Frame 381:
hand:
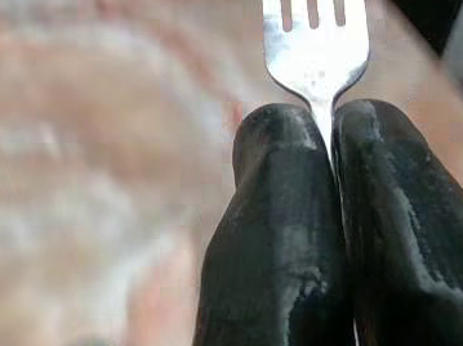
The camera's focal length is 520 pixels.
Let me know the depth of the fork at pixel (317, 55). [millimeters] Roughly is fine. approximately 108 millimetres
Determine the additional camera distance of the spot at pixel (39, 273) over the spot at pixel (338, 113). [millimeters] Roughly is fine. approximately 160 millimetres
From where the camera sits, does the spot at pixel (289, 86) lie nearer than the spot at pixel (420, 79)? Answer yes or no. yes
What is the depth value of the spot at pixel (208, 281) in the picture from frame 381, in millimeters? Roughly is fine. approximately 66 millimetres
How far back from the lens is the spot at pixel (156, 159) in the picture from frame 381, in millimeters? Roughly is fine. approximately 325 millimetres
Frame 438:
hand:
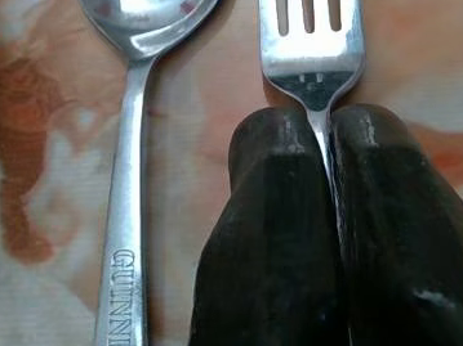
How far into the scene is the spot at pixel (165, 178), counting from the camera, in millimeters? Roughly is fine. approximately 115 millimetres
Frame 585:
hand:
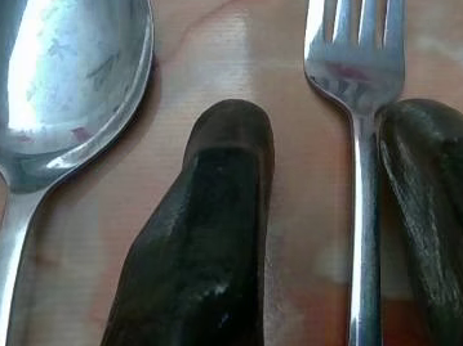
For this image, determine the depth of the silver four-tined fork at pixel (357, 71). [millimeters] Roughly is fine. approximately 119 millimetres
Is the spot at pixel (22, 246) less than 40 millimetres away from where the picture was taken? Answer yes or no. no
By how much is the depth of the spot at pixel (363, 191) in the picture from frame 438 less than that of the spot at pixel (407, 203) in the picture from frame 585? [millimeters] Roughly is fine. 22 millimetres
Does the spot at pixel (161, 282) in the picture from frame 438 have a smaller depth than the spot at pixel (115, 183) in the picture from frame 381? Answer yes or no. yes
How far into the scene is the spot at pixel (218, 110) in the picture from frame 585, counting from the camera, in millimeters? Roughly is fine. approximately 109 millimetres
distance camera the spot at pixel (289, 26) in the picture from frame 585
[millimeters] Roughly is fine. approximately 128 millimetres
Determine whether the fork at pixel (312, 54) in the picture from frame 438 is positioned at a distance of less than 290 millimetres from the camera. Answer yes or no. yes
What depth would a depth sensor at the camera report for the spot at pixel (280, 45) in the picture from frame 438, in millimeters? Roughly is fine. approximately 126 millimetres
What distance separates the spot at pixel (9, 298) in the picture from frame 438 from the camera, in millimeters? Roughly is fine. approximately 111 millimetres
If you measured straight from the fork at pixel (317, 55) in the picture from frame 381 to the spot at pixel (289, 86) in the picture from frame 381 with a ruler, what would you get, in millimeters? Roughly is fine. approximately 9 millimetres
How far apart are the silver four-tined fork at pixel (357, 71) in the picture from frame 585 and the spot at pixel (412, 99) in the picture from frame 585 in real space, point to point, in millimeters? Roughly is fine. approximately 16 millimetres
